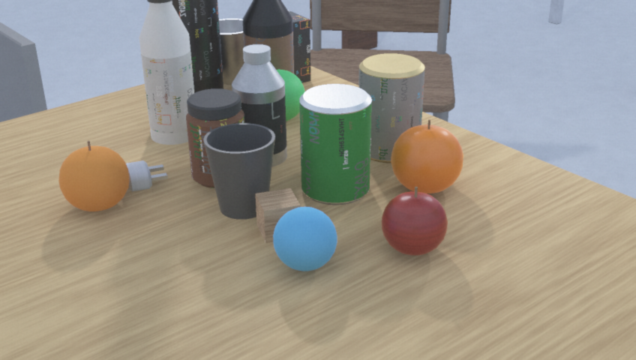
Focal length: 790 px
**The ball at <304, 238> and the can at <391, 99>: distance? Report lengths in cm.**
approximately 25.0 cm

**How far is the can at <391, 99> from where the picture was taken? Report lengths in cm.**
approximately 87.7 cm

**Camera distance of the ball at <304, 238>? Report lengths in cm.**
approximately 69.2 cm

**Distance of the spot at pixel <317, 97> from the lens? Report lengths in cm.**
approximately 80.9 cm

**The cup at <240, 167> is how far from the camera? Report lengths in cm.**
approximately 77.3 cm

